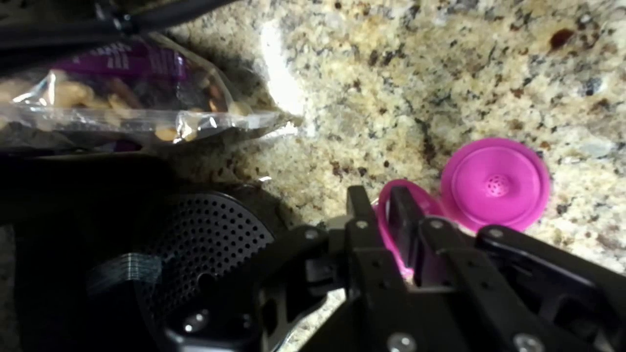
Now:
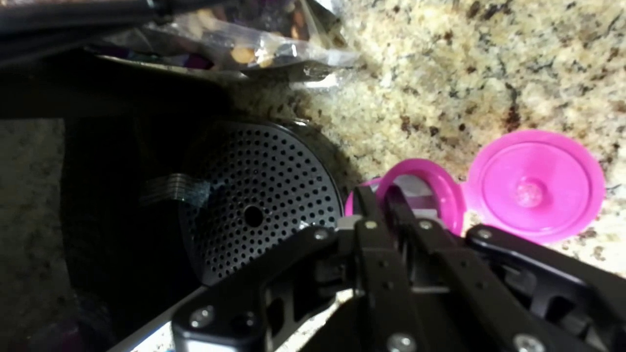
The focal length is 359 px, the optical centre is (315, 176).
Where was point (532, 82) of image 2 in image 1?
[437, 114]
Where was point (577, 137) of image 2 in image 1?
hidden
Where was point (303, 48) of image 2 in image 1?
[223, 118]
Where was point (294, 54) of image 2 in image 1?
[214, 125]
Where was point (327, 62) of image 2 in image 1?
[248, 126]
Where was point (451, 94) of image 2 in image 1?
[370, 135]
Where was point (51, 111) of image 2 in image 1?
out of view
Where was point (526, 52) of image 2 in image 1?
[426, 88]
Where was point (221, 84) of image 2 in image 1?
[162, 157]
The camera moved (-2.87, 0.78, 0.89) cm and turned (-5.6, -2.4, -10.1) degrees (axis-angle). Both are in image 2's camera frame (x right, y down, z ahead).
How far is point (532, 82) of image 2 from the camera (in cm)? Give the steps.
Match in image 1: (437, 114)
Lens distortion: small
With the camera's turn undone = (437, 114) rotated by (5.6, 2.4, 10.1) degrees = (469, 101)
Disparity in x = 469 - 532 = -63 px
Pixels from centre = 469 - 315 = 154 px
Depth = (focal length * move right - pixels from centre * move ahead) / disparity = (359 * (-2.87) - 154 * 0.89) / (-63) = (-1030.33 - 137.06) / (-63) = -1167.39 / (-63) = 18.5 cm
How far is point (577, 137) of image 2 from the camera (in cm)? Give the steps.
Match in image 1: hidden, so can't triangulate
Depth by eye ≈ 18.2 cm
